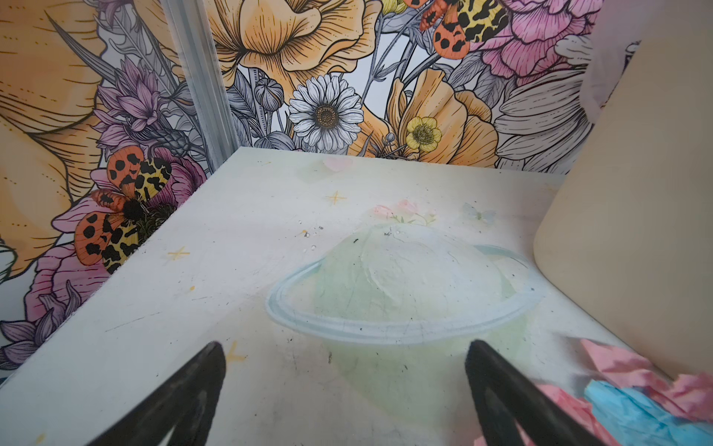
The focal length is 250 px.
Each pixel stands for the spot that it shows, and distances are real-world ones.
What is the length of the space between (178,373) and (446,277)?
23.8 centimetres

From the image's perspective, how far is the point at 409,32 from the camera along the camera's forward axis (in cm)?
34.8

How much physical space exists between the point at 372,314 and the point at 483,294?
11.2 cm

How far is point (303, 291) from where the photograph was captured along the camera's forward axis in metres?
0.242

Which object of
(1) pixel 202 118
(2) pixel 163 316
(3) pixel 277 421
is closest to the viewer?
(3) pixel 277 421

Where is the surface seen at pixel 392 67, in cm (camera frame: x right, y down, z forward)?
(6.7, -20.6, 37.6)

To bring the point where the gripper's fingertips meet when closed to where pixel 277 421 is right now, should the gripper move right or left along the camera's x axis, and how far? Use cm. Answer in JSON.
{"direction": "left", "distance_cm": 4.6}

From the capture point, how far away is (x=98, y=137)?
269 millimetres

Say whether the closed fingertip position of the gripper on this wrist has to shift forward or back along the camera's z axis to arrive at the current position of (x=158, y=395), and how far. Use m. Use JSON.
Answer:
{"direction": "back", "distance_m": 0.024}

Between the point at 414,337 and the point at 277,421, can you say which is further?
the point at 414,337

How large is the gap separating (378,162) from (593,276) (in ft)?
0.992

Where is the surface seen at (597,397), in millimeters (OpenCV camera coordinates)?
(176, 120, 177)

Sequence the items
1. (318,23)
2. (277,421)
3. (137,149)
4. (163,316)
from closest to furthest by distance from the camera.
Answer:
1. (277,421)
2. (163,316)
3. (137,149)
4. (318,23)

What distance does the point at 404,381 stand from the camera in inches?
7.34

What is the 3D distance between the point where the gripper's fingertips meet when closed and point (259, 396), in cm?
12.5

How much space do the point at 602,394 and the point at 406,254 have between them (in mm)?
173

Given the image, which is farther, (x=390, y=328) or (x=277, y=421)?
(x=390, y=328)

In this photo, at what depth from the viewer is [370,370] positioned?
192mm

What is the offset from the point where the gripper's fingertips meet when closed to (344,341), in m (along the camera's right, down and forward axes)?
(-0.002, 0.047, 0.113)

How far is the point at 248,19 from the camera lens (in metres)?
0.365

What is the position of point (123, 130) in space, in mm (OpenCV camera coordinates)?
(-264, -93, 295)

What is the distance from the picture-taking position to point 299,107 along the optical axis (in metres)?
0.430

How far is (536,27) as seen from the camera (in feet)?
1.066

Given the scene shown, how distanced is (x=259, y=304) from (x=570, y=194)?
0.962 ft

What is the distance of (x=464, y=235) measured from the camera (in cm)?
30.4

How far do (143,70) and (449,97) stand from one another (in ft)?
1.375

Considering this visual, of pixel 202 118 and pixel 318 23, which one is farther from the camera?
pixel 202 118
